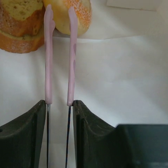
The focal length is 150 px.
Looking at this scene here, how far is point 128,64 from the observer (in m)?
0.252

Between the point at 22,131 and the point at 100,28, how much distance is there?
22.4 centimetres

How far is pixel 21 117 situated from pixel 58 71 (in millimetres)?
130

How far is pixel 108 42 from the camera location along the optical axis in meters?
0.254

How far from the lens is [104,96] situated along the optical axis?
0.233 metres

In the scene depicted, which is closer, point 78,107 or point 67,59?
point 78,107

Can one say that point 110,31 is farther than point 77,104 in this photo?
Yes

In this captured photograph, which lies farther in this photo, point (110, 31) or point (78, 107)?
point (110, 31)

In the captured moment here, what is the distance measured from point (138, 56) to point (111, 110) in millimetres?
102

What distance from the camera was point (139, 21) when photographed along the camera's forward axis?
272 mm

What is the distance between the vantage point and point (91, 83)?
0.233m

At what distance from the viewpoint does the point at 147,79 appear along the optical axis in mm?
253

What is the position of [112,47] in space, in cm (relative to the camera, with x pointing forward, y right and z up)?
(25.3, 4.6, 5.9)

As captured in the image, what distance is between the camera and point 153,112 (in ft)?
0.796

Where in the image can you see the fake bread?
(10,24)

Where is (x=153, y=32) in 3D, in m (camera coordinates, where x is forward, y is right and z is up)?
(0.272, 0.117, 0.087)

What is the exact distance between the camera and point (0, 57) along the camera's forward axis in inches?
8.29

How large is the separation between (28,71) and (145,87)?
182mm
